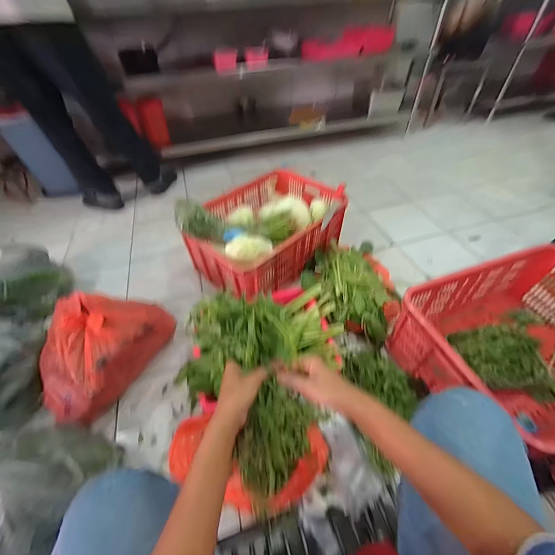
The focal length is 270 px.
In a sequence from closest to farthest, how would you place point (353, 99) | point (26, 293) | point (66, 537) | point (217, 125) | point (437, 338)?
point (66, 537), point (437, 338), point (26, 293), point (217, 125), point (353, 99)

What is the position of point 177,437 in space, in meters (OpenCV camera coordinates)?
(-0.226, 0.360, 0.608)

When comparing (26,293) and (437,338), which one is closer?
(437,338)

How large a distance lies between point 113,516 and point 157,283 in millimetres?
975

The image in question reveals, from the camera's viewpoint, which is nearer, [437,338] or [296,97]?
[437,338]

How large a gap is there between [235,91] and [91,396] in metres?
2.252

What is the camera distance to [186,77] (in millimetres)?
1899

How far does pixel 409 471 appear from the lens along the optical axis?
32.4 cm

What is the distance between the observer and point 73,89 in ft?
4.007

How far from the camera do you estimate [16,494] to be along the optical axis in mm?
477

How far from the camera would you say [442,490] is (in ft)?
1.003

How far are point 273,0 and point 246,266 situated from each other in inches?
74.93

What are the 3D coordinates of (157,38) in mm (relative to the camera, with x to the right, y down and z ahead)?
(-732, -1460, 1649)

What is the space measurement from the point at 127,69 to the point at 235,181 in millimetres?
912

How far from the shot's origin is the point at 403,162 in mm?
2303

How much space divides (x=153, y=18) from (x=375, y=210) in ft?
5.600

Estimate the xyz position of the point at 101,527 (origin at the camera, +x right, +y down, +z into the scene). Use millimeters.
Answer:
(-198, 282, 304)

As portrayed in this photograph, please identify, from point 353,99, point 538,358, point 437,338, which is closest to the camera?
point 437,338

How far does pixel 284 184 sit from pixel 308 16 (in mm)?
1420

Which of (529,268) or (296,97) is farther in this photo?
(296,97)

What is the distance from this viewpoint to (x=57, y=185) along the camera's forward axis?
5.866 ft

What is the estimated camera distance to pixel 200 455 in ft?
1.041

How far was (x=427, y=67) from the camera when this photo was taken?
196.8cm
